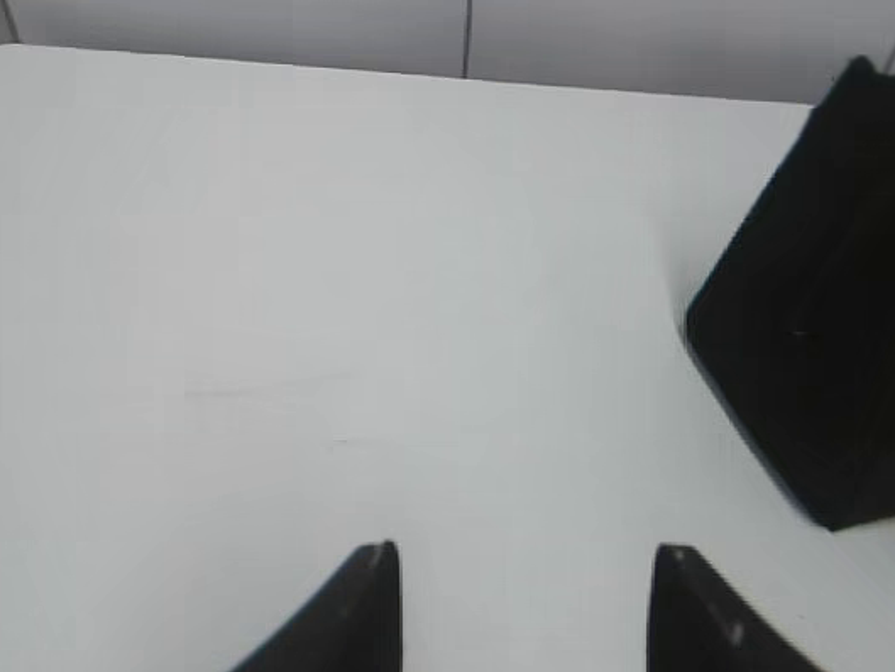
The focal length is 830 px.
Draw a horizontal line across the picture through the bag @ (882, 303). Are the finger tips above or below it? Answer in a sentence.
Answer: In the picture, the finger tips are below the bag @ (882, 303).
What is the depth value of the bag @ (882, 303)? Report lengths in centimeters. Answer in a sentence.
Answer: Its depth is about 36.4 cm.
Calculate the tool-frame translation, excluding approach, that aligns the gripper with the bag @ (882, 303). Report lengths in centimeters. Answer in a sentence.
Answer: Move the gripper 15.6 cm right and 2.3 cm down.
